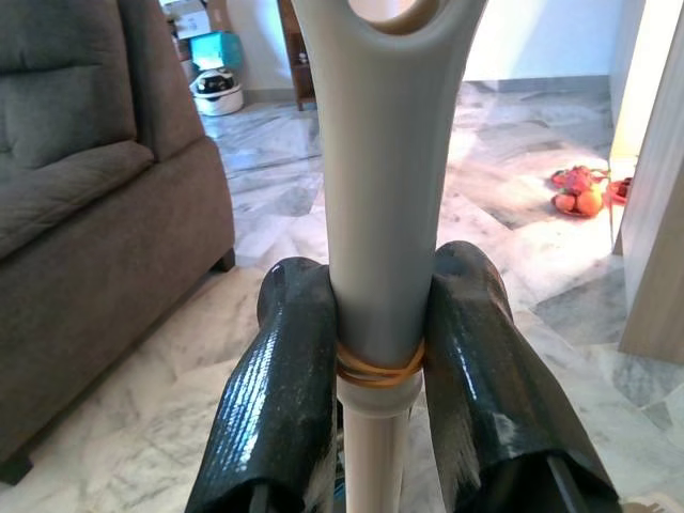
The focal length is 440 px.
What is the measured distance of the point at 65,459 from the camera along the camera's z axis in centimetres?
95.7

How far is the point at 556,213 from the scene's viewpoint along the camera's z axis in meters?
1.424

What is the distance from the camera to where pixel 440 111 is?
6.5cm

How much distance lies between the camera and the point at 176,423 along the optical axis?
984 mm

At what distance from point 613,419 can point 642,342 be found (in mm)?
184

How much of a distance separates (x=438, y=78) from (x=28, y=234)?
38.42 inches

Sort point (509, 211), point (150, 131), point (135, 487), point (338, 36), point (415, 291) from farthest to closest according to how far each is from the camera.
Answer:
1. point (509, 211)
2. point (150, 131)
3. point (135, 487)
4. point (415, 291)
5. point (338, 36)

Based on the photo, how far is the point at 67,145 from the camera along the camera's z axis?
96.7 cm

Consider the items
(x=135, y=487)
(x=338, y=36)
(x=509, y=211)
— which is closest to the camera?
(x=338, y=36)

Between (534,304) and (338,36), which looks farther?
(534,304)

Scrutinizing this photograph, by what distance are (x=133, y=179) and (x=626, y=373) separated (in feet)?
3.825

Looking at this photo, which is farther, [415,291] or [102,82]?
[102,82]

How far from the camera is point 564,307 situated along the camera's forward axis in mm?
1081

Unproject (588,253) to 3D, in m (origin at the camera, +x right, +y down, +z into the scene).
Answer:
(0.693, -0.004, 1.234)

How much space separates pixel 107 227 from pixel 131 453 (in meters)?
0.495

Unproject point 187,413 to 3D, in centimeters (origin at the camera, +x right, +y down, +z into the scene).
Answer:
(-36.4, 36.5, 100.4)

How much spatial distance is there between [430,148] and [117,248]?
104.1 cm

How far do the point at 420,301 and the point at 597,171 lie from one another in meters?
1.657

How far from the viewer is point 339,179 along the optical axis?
0.071 m

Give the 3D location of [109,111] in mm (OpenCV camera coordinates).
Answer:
(-522, -319, 963)

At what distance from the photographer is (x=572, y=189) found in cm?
137.9

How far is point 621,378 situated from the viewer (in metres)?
0.903

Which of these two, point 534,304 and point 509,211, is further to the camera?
point 509,211
